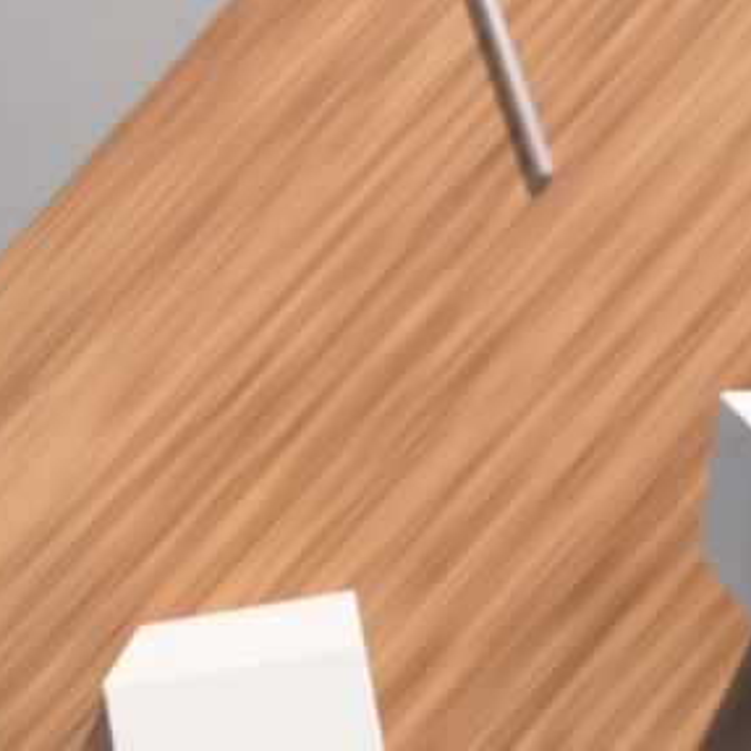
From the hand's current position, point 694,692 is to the right.
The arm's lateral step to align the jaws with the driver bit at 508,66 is 50 millimeters to the right.
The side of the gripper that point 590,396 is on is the right.
